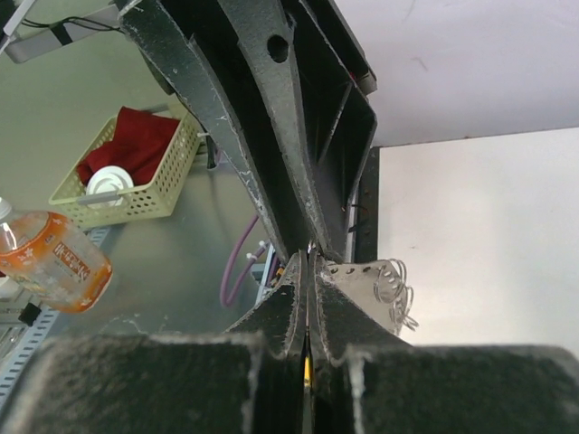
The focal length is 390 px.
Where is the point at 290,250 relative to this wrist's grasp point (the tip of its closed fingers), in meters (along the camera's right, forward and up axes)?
(-0.006, 0.001, 0.004)

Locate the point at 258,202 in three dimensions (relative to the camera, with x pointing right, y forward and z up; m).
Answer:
(-0.012, 0.151, 0.006)

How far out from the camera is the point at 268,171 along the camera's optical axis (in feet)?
0.500

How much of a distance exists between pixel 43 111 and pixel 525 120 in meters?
1.140

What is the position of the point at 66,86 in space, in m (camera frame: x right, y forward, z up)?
(-0.550, 0.989, 0.323)

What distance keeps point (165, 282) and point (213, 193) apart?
0.199m

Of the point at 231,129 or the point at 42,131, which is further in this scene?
the point at 42,131

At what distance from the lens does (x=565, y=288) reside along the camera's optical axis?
43.6 cm

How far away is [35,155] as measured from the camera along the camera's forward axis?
1.137m

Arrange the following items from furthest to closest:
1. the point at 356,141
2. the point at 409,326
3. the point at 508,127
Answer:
the point at 508,127, the point at 409,326, the point at 356,141

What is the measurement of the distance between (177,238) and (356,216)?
30.8 cm

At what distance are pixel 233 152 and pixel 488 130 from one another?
0.690 m

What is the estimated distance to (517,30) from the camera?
1.878 feet

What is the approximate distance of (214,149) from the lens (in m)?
0.803

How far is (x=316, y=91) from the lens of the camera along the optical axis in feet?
0.553

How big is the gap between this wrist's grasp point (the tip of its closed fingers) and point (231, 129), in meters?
0.058

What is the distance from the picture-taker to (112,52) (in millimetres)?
895

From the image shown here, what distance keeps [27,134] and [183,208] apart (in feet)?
2.253

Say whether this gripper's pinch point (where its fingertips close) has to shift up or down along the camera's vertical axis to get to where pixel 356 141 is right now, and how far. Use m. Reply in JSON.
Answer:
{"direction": "up", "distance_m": 0.052}

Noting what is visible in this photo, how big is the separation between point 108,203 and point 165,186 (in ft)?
0.336

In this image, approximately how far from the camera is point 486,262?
1.604 feet

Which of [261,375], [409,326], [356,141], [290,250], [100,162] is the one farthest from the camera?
[100,162]

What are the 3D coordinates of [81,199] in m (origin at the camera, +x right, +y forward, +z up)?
(-0.359, 0.694, 0.031)

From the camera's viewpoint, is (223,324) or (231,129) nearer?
(231,129)

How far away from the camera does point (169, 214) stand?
724 mm

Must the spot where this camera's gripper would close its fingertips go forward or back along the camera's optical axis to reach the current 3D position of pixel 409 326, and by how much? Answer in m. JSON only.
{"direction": "forward", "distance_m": 0.307}

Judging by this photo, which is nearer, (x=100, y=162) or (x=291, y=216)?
(x=291, y=216)
